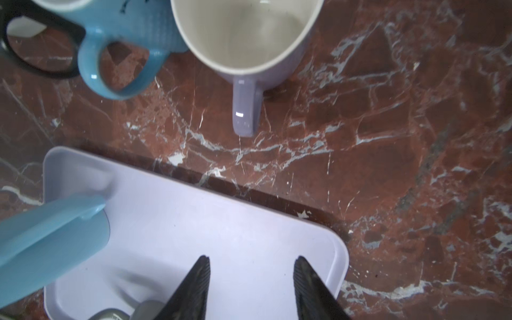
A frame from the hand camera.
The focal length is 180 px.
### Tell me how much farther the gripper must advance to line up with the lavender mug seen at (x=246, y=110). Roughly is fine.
approx. 6 centimeters

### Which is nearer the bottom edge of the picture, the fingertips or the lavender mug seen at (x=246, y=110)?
the fingertips

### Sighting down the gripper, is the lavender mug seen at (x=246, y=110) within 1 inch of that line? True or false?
false

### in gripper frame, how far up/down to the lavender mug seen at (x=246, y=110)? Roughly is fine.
6 centimeters up

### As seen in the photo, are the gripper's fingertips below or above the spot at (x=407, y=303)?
above

